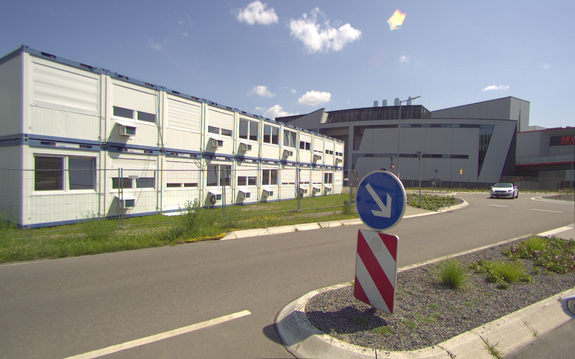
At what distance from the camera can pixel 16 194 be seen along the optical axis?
9487 millimetres

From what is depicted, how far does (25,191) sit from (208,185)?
7732 mm

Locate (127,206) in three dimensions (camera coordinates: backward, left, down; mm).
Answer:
(-12242, 6749, 993)

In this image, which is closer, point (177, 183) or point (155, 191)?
point (155, 191)

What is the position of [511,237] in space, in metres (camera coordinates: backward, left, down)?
(-7.27, -5.46, 1.31)

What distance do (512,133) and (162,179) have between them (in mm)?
84389

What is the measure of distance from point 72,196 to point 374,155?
61.0m

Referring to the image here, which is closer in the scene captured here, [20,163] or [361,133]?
[20,163]

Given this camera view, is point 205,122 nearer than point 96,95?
No

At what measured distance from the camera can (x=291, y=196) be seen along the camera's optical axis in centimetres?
2345

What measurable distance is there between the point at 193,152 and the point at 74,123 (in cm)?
532

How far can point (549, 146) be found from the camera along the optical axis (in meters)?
66.8

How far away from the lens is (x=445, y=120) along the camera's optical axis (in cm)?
6102

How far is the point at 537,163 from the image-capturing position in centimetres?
5998

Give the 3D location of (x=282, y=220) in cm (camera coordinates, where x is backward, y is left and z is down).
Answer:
(-932, 22, 116)

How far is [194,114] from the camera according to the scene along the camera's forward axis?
1501 cm

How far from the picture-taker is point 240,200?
1827cm

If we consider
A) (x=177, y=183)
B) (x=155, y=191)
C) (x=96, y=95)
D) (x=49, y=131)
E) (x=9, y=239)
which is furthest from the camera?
(x=177, y=183)

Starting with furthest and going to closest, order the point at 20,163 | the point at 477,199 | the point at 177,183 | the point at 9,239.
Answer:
1. the point at 477,199
2. the point at 177,183
3. the point at 20,163
4. the point at 9,239

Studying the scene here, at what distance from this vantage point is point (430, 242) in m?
7.19

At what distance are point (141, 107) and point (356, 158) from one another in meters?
58.4

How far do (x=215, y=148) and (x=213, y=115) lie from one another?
1697 millimetres

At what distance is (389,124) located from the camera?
65.5 meters
